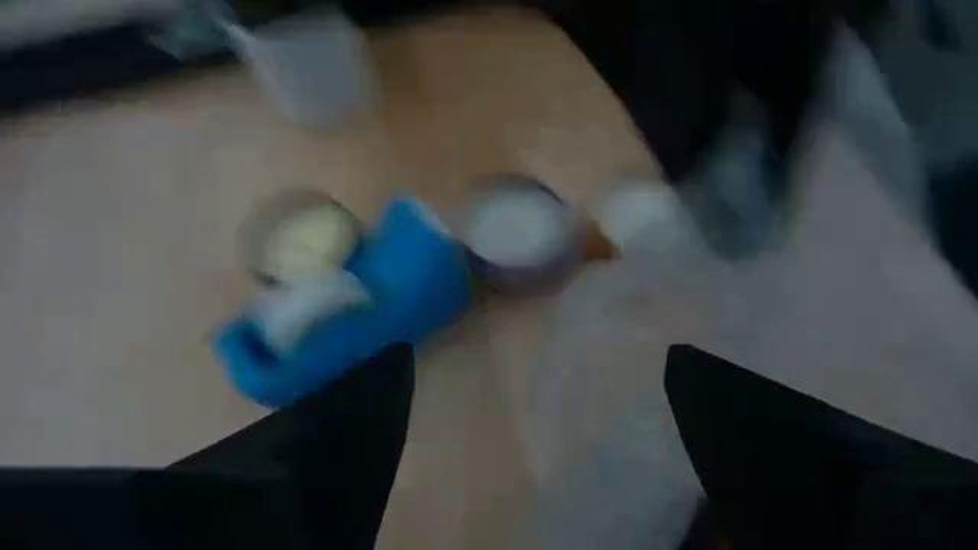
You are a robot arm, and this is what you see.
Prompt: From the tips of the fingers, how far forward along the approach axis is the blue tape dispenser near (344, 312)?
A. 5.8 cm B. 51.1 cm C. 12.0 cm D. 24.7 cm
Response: C

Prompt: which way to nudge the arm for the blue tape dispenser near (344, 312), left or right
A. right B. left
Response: B

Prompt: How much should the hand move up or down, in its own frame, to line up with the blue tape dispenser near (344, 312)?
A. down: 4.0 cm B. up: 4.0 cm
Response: A

